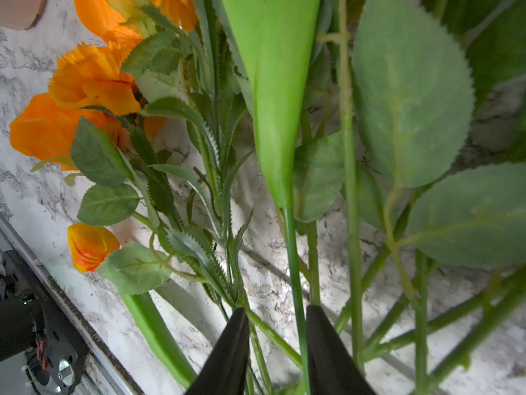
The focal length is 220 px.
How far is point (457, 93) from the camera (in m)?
0.06
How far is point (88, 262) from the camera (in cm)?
18.1
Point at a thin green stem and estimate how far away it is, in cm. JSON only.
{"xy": [288, 213], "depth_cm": 9.2}
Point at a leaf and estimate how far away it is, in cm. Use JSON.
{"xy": [503, 214], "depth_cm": 6.8}
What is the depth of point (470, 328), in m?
0.11
